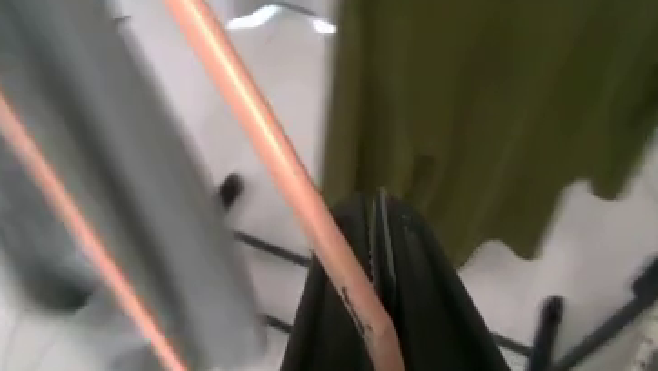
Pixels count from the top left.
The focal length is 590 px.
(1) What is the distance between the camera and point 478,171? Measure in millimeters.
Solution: 573
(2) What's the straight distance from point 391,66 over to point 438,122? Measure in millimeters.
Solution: 90
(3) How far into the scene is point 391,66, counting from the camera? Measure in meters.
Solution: 0.415
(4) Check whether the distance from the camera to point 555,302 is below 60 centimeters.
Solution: nope
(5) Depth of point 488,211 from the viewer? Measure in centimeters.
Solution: 65.9
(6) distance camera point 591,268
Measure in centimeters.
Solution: 123.8
